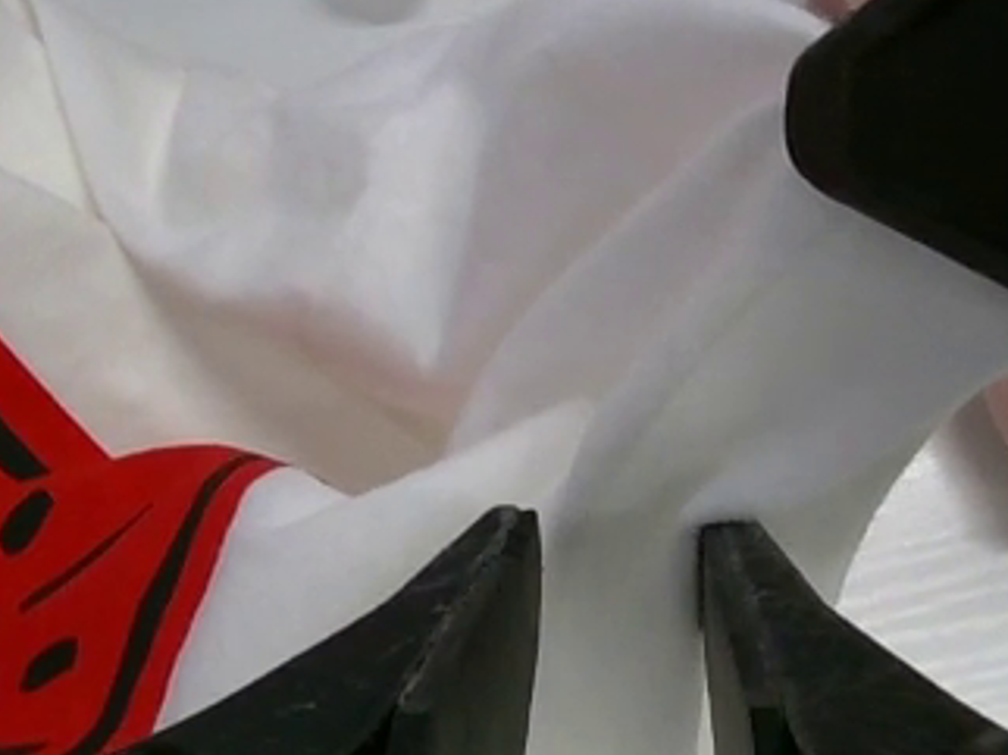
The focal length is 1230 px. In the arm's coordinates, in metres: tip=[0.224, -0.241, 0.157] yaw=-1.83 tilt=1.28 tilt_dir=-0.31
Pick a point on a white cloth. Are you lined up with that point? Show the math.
White cloth: at (436, 308)
Spot straight below the gripper: (614, 530)
Offset right in the image ≈ -0.026 m
Offset up in the image ≈ 0.052 m
Image right, in the arm's axes = (cos(yaw), sin(yaw)) = (cos(-1.83), sin(-1.83)) = (-0.256, -0.967)
Image up, in the arm's axes = (-sin(yaw), cos(yaw)) = (0.967, -0.256)
Move = offset right * image right + offset up * image up = -0.026 * (-0.256, -0.967) + 0.052 * (0.967, -0.256) = (0.057, 0.012) m
Goal = tip + move = (0.224, -0.241) + (0.057, 0.012) = (0.281, -0.229) m
Distance to move = sqrt(0.057^2 + 0.012^2) = 0.058 m
Lined up (within 0.02 m)? 0.058 >= 0.02, so no
